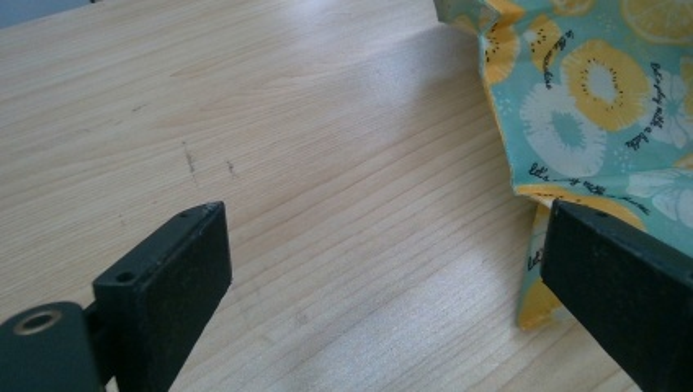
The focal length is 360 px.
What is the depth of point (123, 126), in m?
0.240
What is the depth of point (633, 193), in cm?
14.4
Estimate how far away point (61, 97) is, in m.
0.266
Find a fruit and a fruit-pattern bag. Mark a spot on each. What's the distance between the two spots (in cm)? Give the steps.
Fruit: pixel (605, 77), depth ≈ 16.1 cm
Fruit-pattern bag: pixel (585, 67), depth ≈ 16.0 cm
Difference across the image ≈ 1.1 cm
Depth difference = 16.1 - 16.0 = 0.1 cm
Total distance = sqrt(difference across the image^2 + depth difference^2) = sqrt(1.1^2 + 0.1^2) = 1.1 cm
